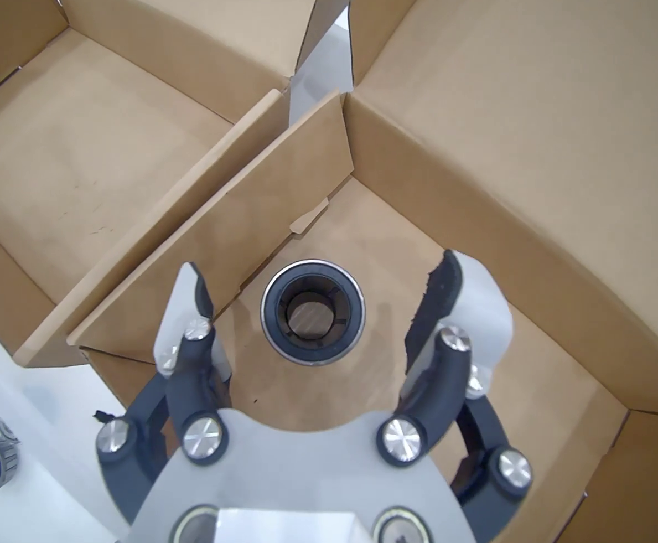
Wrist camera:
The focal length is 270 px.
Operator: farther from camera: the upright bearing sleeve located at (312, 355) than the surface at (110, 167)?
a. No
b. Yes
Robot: a. No
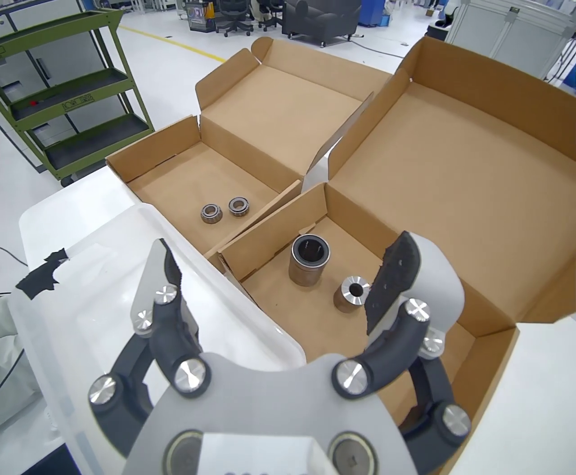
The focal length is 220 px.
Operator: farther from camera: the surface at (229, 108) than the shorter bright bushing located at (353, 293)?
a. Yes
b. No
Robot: a. Yes
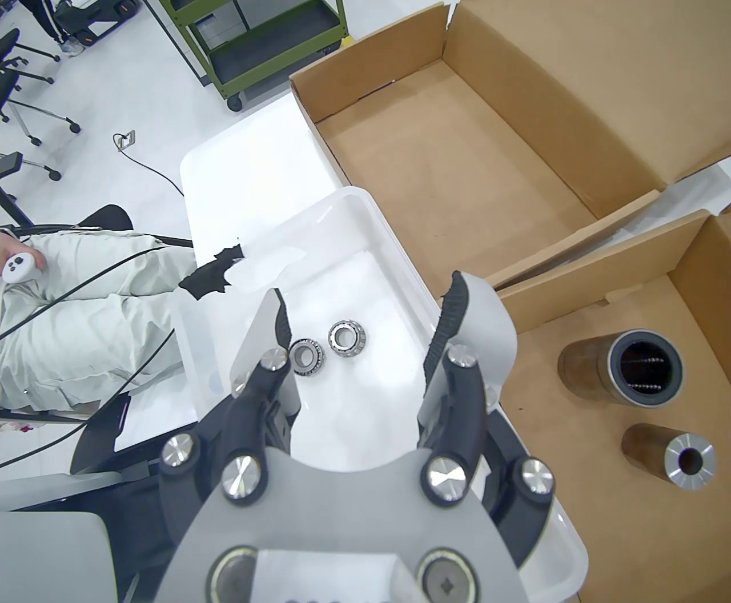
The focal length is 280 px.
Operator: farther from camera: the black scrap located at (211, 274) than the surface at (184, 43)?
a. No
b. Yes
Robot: a. No
